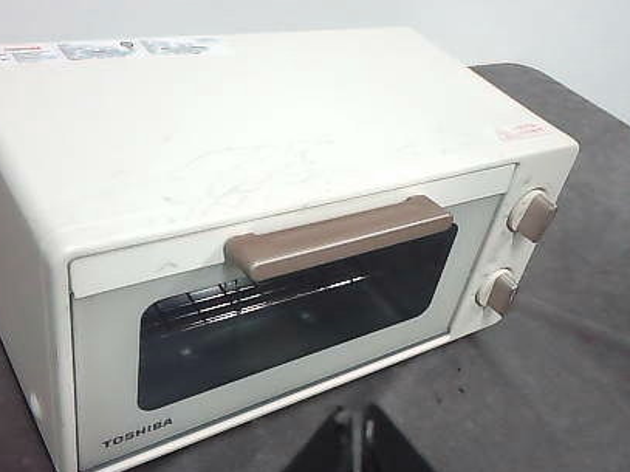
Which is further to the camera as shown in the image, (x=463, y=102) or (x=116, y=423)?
(x=463, y=102)

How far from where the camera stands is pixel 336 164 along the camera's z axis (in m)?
0.400

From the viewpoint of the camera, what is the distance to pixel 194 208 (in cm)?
34.4

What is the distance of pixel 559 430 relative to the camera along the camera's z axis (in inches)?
21.35

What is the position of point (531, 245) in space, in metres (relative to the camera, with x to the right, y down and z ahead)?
(0.167, 0.007, 0.534)

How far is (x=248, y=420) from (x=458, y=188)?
208mm

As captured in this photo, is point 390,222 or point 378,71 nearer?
point 390,222

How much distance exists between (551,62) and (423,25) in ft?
1.109

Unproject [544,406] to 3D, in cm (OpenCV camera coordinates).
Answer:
(18.6, 13.9, 56.0)

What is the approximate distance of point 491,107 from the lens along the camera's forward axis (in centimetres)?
50.0

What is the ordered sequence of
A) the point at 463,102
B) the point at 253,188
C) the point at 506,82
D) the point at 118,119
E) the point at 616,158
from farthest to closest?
the point at 506,82 > the point at 616,158 > the point at 463,102 > the point at 118,119 > the point at 253,188

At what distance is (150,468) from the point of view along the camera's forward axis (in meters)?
0.460

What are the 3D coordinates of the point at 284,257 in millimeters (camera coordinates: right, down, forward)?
(-15, 11, 345)

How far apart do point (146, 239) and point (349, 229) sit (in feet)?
0.347

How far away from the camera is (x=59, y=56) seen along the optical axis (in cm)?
44.5

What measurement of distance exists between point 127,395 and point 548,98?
0.908 metres

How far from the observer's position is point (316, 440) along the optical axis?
0.337 ft

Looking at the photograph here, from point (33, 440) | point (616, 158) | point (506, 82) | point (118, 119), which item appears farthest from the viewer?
point (506, 82)

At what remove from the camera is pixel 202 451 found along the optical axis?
47.6 cm

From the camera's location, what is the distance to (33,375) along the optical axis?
0.411 metres

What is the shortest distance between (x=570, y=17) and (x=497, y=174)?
883 millimetres

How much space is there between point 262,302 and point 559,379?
31.1 cm
